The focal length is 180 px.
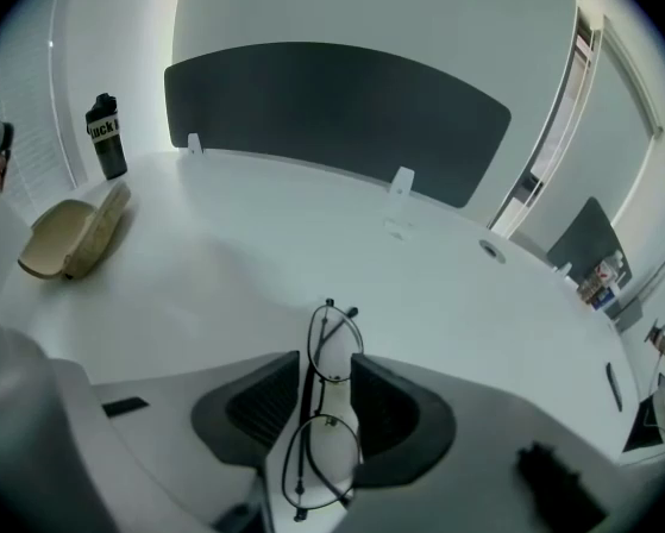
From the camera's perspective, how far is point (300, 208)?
0.237 meters

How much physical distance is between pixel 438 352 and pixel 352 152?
358 millimetres

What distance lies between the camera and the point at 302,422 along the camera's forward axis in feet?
0.329

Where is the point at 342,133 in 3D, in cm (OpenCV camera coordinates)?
(2.0, -25.5, 29.9)

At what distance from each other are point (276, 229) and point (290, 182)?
140 mm

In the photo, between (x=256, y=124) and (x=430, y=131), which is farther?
(x=256, y=124)

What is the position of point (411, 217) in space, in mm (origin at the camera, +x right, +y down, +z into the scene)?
(135, -84, 289)

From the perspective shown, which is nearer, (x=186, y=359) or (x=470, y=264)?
(x=186, y=359)

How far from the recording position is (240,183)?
26.3 centimetres

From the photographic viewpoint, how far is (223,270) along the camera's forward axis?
0.478ft

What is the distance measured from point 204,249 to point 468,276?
1.046ft

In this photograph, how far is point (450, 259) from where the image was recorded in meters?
0.228

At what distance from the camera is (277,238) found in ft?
0.616

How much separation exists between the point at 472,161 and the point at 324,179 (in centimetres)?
30.0

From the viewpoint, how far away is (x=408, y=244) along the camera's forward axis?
229mm

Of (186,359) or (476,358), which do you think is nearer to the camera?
(186,359)

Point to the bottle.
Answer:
(106, 137)

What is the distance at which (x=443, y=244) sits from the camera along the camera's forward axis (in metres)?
0.251
